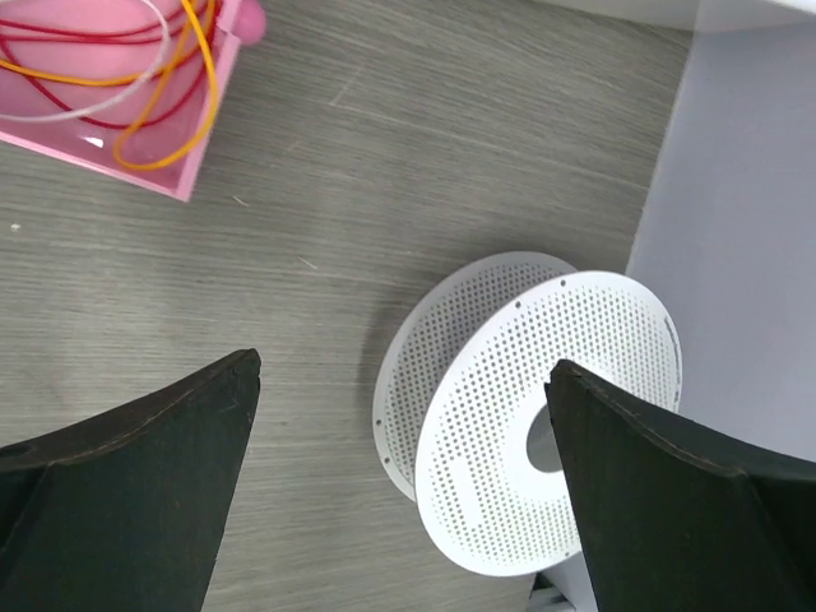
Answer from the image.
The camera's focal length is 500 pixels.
Query: distance gripper fingertips→the pink box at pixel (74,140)? Report lengths in centimeters. Just the number.
Result: 18.0
Query: By how much, and which way, is the white perforated spool at pixel (449,315) off to the side of the gripper? Report lengths in centimeters.
Result: 2.8 right
Query: What advance is still needed to bring the fingertips level with the white perforated spool at pixel (449,315)? Report lengths in centimeters. Just the number.
Result: 12.0
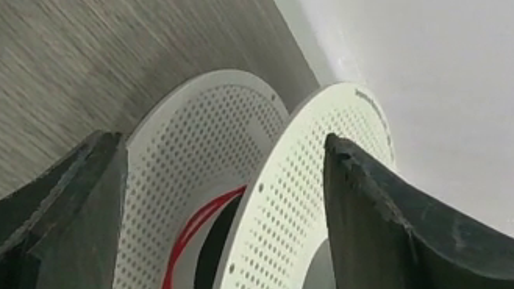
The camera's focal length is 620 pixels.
Query: distance gripper fingertips→the white perforated plastic spool at pixel (210,135)? Report lengths in centimeters. Just the number.
Result: 16.0
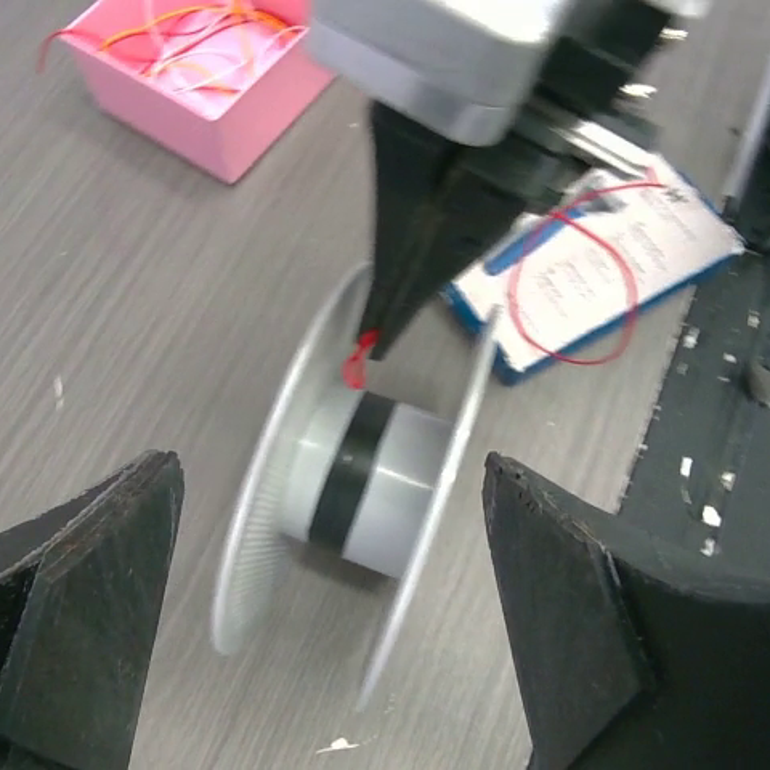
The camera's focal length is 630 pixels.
Query: distance gripper fingertips→the spool? Report lengths in centimeters. Just the number.
Result: 12.7
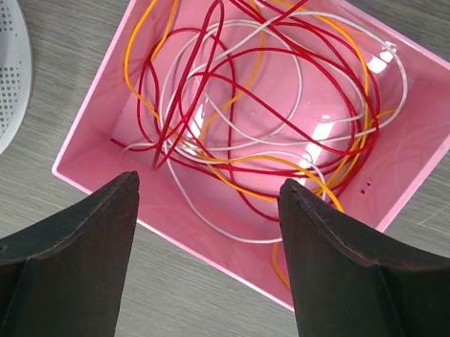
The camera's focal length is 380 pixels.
Query: distance gripper fingertips→the pink box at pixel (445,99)? Report lengths in centimeters. Just the number.
Result: 12.9
